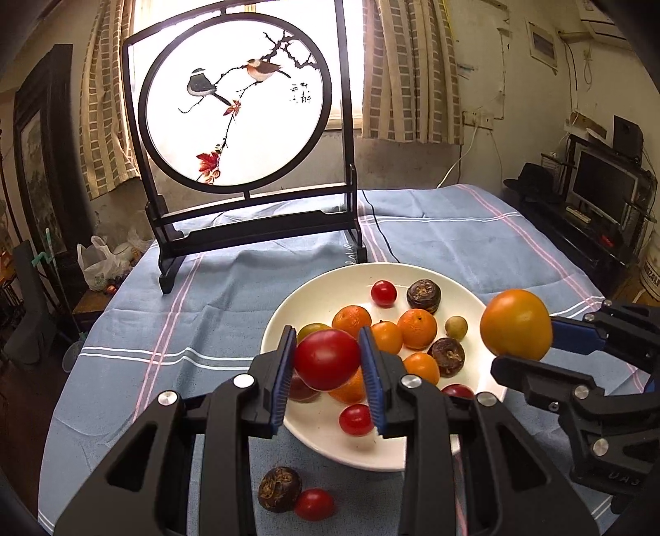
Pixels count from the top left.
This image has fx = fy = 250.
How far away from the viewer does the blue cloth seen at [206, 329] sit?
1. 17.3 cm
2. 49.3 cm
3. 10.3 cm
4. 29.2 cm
4. 29.2 cm

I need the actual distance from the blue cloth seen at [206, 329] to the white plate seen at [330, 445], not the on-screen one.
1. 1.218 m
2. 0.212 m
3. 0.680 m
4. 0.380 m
2. 0.212 m

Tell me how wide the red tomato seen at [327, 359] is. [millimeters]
30 mm.

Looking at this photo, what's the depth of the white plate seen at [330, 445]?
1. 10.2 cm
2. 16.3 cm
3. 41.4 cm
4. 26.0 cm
2. 16.3 cm

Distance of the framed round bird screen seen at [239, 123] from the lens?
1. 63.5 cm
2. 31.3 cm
2. 31.3 cm

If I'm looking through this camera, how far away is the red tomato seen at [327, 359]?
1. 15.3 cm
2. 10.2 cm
2. 10.2 cm

